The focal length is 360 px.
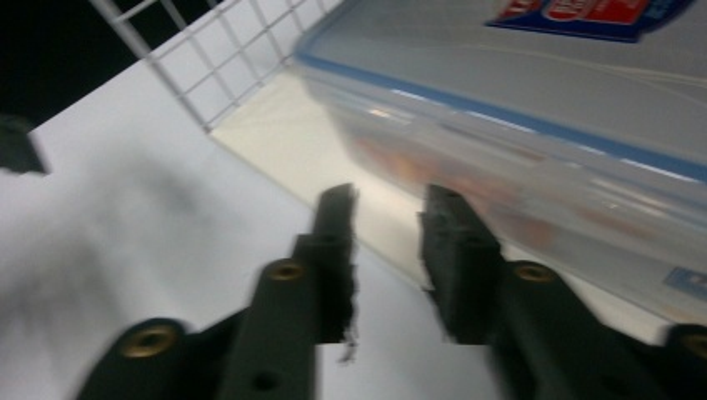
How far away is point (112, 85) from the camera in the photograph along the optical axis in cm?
39.1

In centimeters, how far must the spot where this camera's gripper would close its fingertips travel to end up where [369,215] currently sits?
6.2

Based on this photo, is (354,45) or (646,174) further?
(354,45)

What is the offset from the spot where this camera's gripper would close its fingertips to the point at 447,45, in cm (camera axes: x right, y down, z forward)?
(2.2, -5.7, 0.5)

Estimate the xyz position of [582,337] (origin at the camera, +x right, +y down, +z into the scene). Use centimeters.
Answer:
(3.6, 2.1, 5.6)

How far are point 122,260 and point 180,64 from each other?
0.236 metres

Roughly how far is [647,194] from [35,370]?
0.275 meters

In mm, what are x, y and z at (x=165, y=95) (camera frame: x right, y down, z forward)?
(-177, -98, 341)

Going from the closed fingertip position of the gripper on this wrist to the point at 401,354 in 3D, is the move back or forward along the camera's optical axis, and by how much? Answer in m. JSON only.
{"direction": "forward", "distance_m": 0.033}

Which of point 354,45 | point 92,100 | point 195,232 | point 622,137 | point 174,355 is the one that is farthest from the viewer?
point 92,100

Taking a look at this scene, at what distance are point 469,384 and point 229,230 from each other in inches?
5.91

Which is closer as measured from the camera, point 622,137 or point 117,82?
point 622,137

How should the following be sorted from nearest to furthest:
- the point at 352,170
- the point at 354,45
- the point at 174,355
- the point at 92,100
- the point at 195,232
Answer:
the point at 174,355
the point at 354,45
the point at 352,170
the point at 195,232
the point at 92,100

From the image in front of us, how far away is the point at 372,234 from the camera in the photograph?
0.550 ft

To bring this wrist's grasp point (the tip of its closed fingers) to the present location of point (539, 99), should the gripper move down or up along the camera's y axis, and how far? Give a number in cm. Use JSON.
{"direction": "up", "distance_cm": 3.2}

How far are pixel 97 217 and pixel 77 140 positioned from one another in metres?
0.128

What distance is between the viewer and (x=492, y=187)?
112 millimetres

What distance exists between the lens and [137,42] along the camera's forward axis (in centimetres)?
20.6

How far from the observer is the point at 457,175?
0.111 m

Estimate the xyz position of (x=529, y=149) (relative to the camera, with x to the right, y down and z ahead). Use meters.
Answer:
(0.045, -0.013, 0.091)

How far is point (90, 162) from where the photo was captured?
30.7cm

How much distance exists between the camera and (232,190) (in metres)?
0.234

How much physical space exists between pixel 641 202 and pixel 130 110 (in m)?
0.390

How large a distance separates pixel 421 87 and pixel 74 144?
36.1cm

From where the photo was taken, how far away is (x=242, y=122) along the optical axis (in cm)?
25.4

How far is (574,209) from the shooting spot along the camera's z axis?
9.8 centimetres

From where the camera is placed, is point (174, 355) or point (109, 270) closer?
point (174, 355)
